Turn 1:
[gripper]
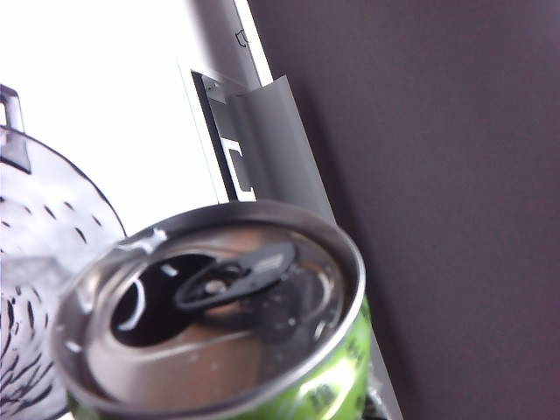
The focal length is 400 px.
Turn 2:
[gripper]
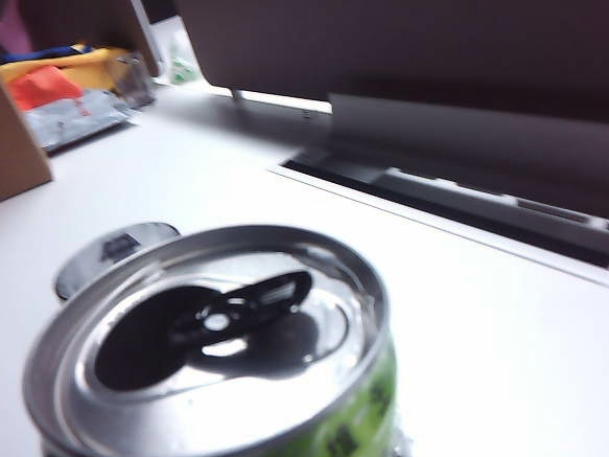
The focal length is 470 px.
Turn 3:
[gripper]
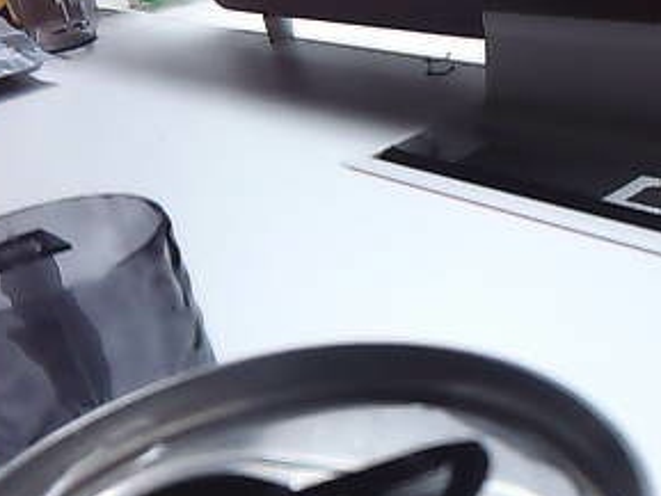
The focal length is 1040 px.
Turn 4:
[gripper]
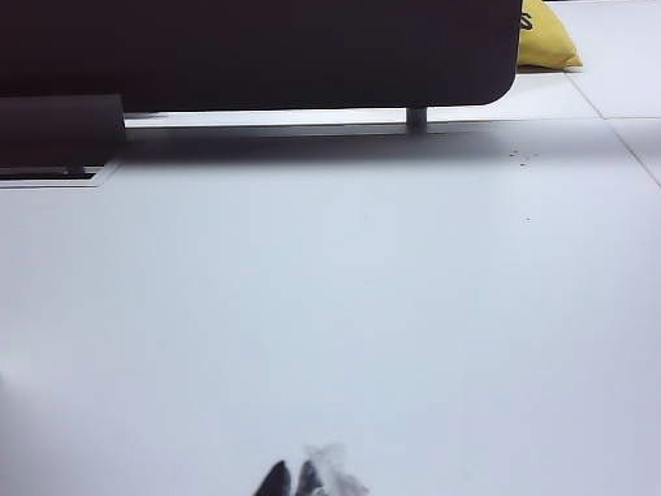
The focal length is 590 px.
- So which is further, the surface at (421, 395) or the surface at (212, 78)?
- That's the surface at (212, 78).
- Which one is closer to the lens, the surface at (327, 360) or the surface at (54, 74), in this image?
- The surface at (327, 360) is closer.
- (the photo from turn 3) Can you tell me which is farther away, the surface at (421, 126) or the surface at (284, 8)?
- It's the surface at (284, 8).
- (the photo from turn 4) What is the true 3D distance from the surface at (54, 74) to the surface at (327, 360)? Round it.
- roughly 50 cm
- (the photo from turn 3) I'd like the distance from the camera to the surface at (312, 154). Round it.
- The surface at (312, 154) sits about 63 cm away.
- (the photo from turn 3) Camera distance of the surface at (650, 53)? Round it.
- It's about 51 cm away.
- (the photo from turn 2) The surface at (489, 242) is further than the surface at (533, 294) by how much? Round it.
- Approximately 5 cm.
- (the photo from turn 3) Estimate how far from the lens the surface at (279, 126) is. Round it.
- Depth: 70 cm.
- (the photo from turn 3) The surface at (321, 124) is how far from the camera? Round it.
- I'd say 68 cm.
